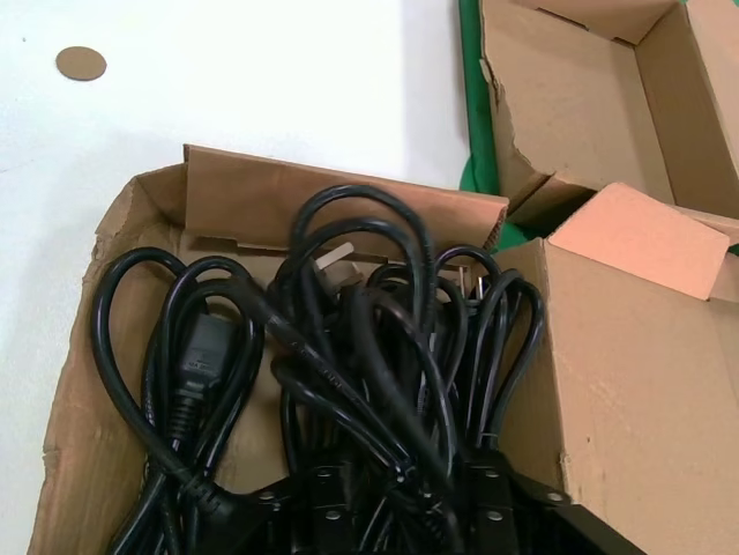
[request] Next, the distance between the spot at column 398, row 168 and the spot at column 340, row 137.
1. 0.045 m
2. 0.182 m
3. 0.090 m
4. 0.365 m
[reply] 1.
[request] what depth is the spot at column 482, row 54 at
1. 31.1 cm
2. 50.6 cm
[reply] 1.
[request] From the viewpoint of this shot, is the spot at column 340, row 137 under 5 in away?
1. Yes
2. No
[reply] 2.
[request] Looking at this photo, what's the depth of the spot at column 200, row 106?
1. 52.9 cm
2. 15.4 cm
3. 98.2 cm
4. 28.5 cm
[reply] 4.
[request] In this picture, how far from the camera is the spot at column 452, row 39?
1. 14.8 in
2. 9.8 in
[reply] 1.
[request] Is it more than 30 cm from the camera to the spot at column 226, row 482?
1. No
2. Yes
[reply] 1.
